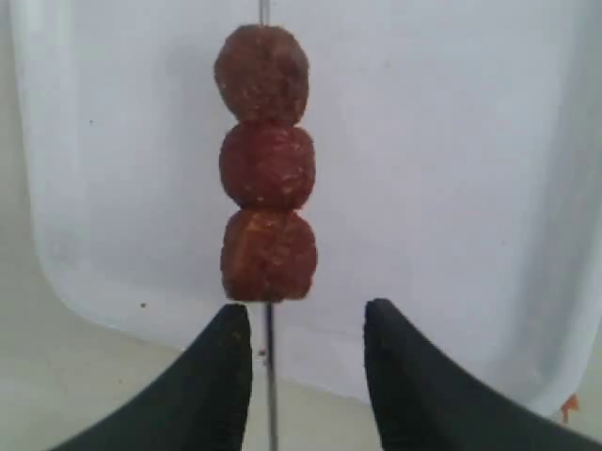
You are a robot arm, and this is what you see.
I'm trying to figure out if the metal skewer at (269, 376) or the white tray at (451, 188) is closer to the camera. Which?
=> the white tray
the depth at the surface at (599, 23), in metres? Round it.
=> roughly 0.11 m
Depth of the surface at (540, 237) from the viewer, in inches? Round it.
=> roughly 5 in
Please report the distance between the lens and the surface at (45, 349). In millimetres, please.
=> roughly 212 mm
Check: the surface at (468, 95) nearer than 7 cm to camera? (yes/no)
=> no
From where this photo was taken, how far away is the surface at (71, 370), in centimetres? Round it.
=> roughly 21 cm
